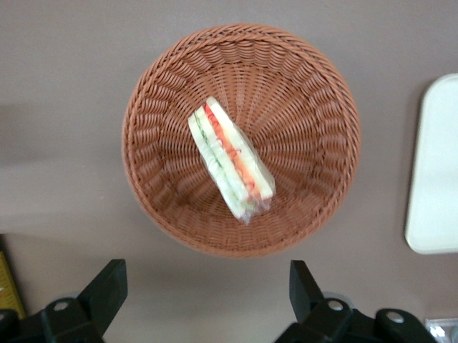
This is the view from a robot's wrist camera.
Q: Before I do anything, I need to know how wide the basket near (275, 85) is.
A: Approximately 28.6 cm
